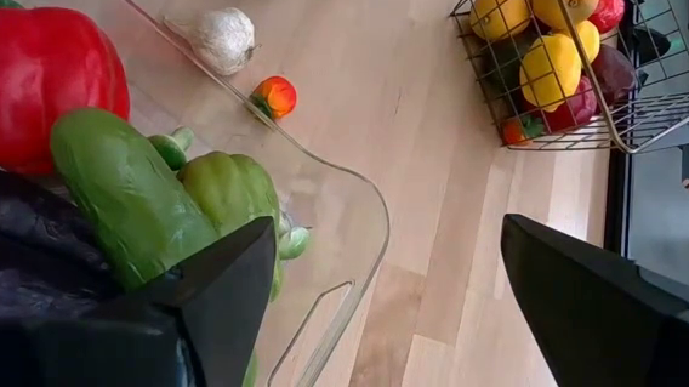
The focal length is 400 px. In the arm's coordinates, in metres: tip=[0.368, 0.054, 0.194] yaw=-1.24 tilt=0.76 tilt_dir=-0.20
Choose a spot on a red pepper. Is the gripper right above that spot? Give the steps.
Red pepper: at (40, 65)
Spot straight below the gripper: (239, 262)
Error right in the image ≈ -0.119 m
Error up in the image ≈ 0.087 m
Image right, in the arm's axes = (cos(yaw), sin(yaw)) = (cos(-1.24), sin(-1.24)) = (0.325, -0.946)
Image up, in the arm's axes = (-sin(yaw), cos(yaw)) = (0.946, 0.325)
Move = error right × image right + error up × image up = -0.119 × (0.325, -0.946) + 0.087 × (0.946, 0.325) = (0.044, 0.141) m
Goal = tip + move = (0.368, 0.054) + (0.044, 0.141) = (0.412, 0.195) m
Distance to move = √(0.044² + 0.141²) = 0.148 m
Lined up (within 0.02 m)? 0.148 ≥ 0.02, so no
